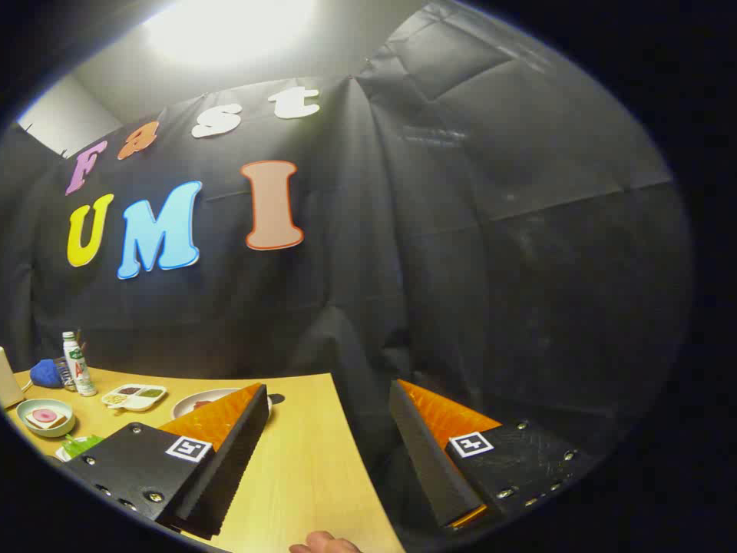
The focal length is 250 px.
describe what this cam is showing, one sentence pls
A fisheye view past two black and orange gripper jaws shows a light wood table with dishes and a bottle, in front of a black sheet with colorful letters on it.
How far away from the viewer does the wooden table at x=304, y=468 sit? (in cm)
~22.4 centimeters.
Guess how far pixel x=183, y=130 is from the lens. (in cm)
~60.7 centimeters.
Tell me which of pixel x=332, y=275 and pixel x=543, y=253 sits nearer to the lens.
Pixel x=543, y=253.
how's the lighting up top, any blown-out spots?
Yes, overexposed ceiling light
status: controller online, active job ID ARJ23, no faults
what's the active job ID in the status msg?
The active job ID is ARJ23.
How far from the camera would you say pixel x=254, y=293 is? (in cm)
~62.0 centimeters.
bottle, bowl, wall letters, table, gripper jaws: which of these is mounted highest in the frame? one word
Letters
